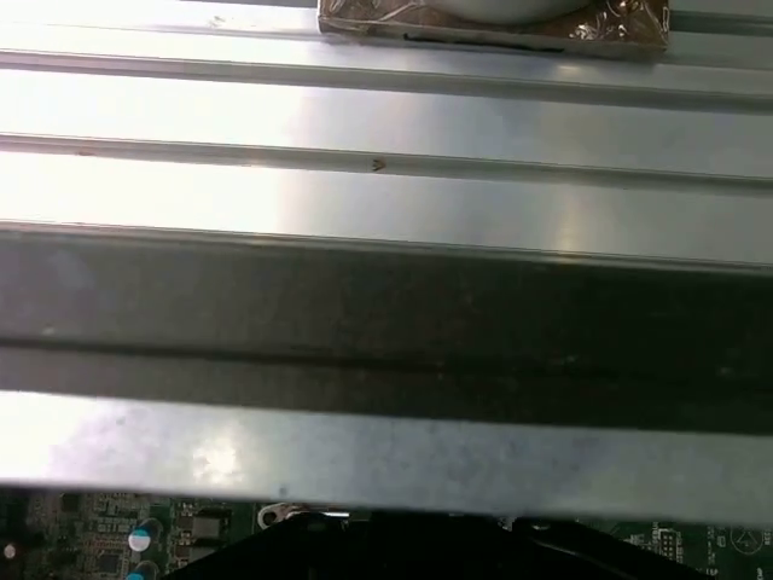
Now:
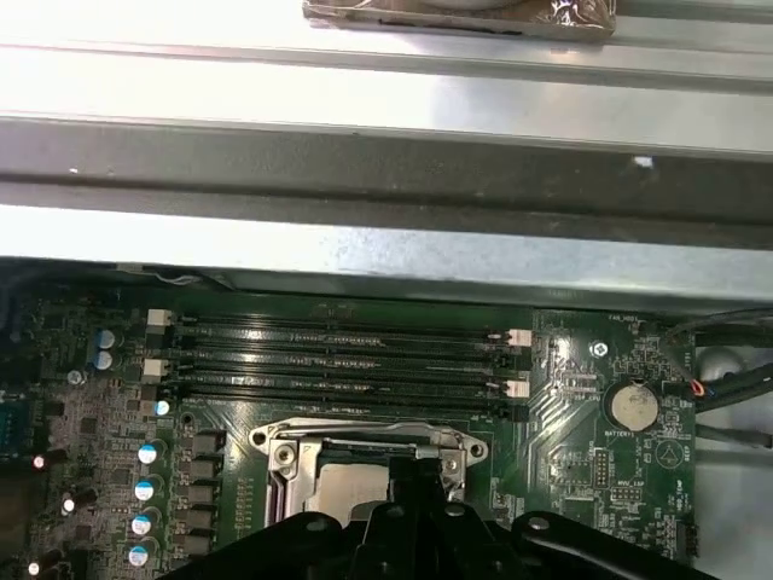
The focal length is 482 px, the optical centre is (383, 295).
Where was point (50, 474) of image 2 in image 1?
[25, 561]
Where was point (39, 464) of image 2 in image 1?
[10, 554]
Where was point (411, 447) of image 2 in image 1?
hidden
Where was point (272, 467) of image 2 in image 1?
hidden
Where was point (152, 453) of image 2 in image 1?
[145, 539]
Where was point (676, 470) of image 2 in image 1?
[756, 556]
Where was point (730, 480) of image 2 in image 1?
out of view
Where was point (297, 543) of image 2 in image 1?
on the gripper
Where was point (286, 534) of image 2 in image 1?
on the gripper
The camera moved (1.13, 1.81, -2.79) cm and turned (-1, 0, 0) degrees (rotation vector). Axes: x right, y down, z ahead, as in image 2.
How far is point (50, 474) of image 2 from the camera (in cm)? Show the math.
Same point in image 1: (25, 561)
Lens distortion: small
Without the rotation = (25, 561) rotated by (1, 0, 0) degrees = (28, 550)
Parallax in y = 550 - 474 = 76 px
Pixels from centre = 550 - 295 = 255 px
Depth = (focal length · move down - pixels from centre · move ahead) / parallax = (482 · 1.81 - 255 · (-2.79)) / 76 = (872.42 - (-711.45)) / 76 = 1583.87 / 76 = 20.8 cm
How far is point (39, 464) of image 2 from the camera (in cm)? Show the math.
Same point in image 1: (10, 554)
Lens distortion: small
Without the rotation = (10, 554) rotated by (1, 0, 0) degrees = (13, 543)
Parallax in y = 543 - 464 = 79 px
Pixels from centre = 543 - 295 = 248 px
Depth = (focal length · move down - pixels from centre · move ahead) / parallax = (482 · 1.81 - 248 · (-2.79)) / 79 = (872.42 - (-691.92)) / 79 = 1564.34 / 79 = 19.8 cm
